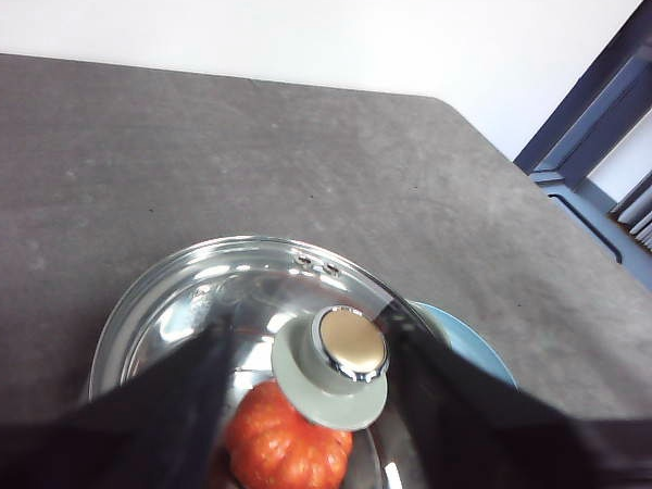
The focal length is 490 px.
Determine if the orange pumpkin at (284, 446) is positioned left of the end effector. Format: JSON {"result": true}
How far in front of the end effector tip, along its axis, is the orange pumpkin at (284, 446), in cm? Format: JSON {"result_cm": 11.7}
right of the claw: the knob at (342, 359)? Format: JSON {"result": true}
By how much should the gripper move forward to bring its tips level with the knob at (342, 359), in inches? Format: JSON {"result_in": 3.7}
